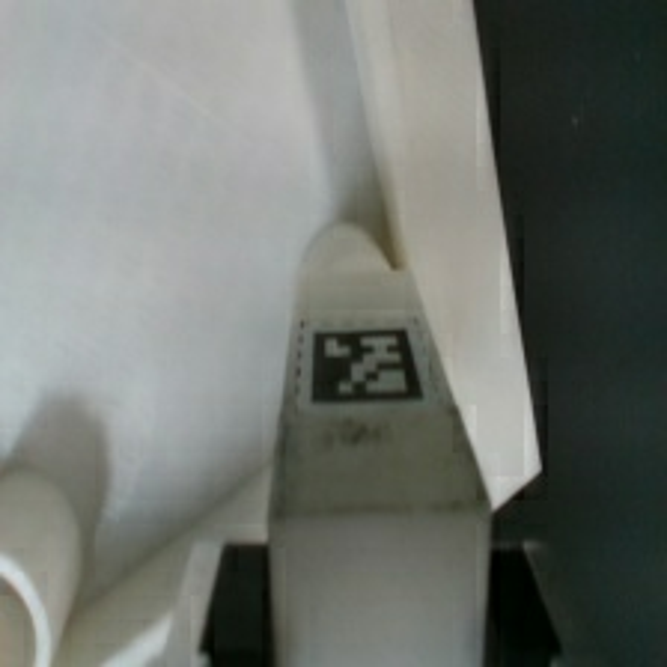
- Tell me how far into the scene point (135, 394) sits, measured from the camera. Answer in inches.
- 6.0in
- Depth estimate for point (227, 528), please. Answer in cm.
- 15.7cm
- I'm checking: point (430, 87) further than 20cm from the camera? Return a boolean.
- false
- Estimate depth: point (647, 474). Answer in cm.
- 18.5cm
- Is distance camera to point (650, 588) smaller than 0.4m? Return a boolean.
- true
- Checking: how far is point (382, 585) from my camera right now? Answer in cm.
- 6.6cm
